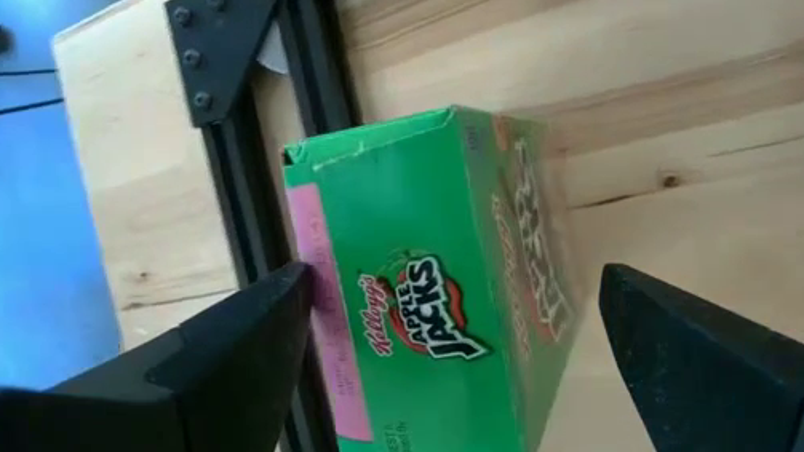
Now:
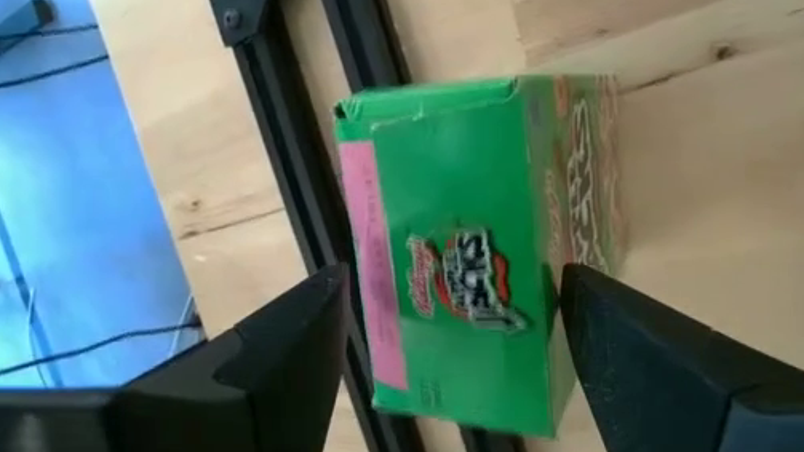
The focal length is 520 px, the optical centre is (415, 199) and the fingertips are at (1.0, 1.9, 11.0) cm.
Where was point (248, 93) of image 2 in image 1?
[211, 171]
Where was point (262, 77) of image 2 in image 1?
[227, 157]
